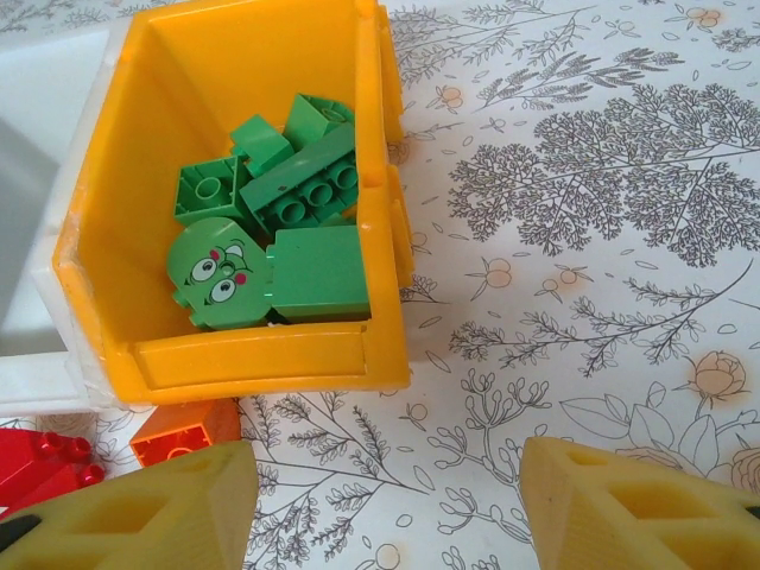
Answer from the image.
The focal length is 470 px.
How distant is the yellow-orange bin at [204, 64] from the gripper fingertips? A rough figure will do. 222 millimeters.
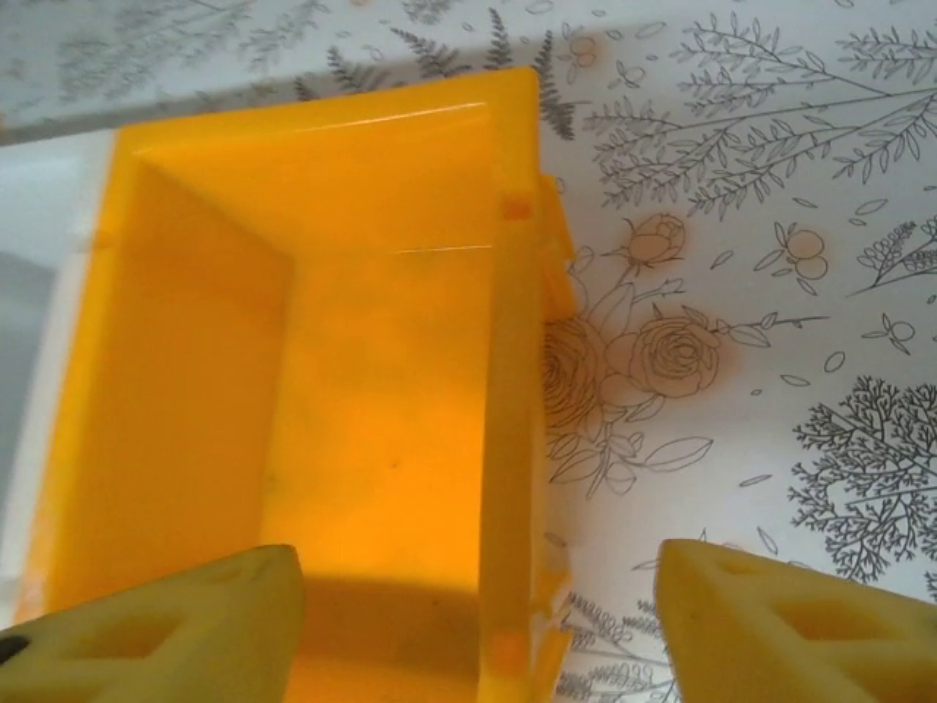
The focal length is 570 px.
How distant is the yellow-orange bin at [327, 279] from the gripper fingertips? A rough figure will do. 151 millimeters.
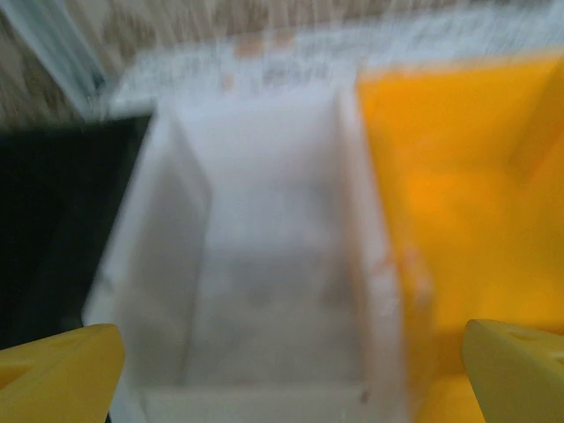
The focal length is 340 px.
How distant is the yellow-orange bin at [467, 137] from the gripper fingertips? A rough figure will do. 196 millimeters.
